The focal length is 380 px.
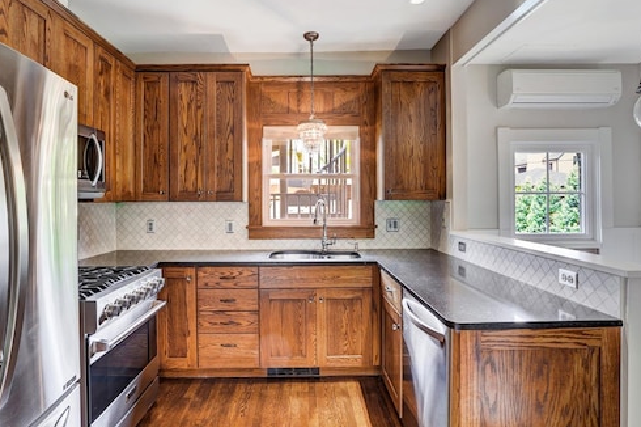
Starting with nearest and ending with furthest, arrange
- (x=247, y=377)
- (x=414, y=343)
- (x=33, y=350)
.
1. (x=33, y=350)
2. (x=414, y=343)
3. (x=247, y=377)

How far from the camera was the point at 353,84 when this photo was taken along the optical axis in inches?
134

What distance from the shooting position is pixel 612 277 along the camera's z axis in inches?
61.6

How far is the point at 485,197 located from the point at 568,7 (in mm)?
1461

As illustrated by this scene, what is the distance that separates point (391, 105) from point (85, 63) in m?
2.22

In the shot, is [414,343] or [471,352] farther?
[414,343]

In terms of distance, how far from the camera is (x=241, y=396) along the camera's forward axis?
2.69 meters

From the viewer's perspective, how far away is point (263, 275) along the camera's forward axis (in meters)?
2.89

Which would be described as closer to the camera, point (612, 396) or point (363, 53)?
point (612, 396)

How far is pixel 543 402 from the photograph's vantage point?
151 centimetres

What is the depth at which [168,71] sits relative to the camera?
10.2 feet

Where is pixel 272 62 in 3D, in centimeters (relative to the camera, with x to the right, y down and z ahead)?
(-44, -139, 349)

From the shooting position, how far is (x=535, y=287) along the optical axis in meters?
2.04

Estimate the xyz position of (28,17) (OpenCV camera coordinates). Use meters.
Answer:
(-1.48, -0.99, 1.89)

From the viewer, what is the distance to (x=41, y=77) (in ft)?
3.63

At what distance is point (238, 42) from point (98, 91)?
1.21 m

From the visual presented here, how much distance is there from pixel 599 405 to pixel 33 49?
9.88 feet

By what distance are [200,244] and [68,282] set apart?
226 cm

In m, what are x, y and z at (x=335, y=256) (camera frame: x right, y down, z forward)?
(0.13, 0.35, 3.24)

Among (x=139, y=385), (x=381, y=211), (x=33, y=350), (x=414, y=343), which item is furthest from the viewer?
(x=381, y=211)

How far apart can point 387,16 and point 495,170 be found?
154cm

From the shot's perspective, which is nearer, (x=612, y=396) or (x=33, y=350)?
(x=33, y=350)

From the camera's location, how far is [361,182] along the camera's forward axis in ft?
11.5
